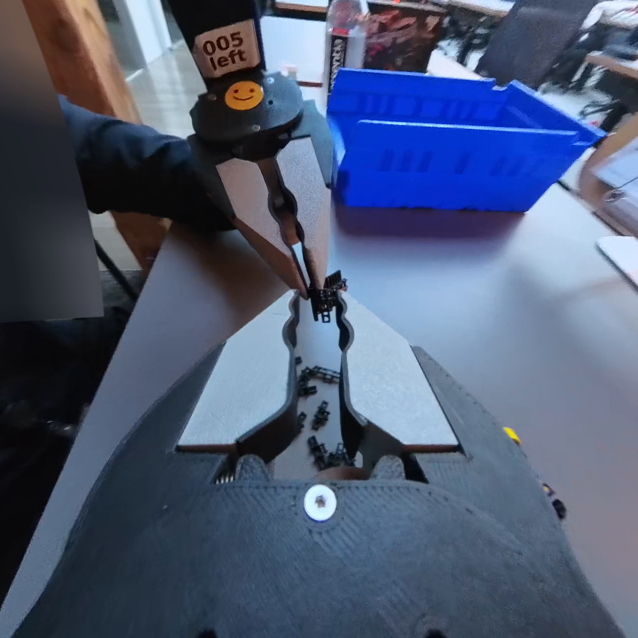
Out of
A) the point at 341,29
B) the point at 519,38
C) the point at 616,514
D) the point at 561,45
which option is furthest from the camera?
the point at 519,38

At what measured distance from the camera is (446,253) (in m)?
0.32

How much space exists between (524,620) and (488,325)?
0.854ft

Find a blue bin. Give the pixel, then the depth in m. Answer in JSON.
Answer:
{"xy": [449, 155], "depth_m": 0.308}

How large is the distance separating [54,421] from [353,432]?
38.0cm

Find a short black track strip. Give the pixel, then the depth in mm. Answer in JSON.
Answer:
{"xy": [324, 298], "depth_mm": 157}

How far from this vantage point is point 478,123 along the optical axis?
455 mm

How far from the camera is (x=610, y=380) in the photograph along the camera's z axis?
0.754 ft

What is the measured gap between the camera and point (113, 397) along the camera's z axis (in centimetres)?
19.5

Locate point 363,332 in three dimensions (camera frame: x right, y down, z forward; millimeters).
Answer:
(17, 5, 102)

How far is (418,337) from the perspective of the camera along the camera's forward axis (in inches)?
9.60

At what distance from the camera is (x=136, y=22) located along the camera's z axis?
3.12 meters

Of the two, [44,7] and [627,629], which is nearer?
[627,629]

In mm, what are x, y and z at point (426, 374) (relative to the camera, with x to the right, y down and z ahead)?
(34, 17, 84)

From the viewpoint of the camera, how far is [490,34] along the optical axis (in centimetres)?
268.7

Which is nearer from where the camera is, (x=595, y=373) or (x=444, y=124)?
(x=595, y=373)

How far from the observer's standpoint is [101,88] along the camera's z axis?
2.359 ft

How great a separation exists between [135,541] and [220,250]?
0.29 metres

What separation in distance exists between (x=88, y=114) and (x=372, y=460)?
452 millimetres
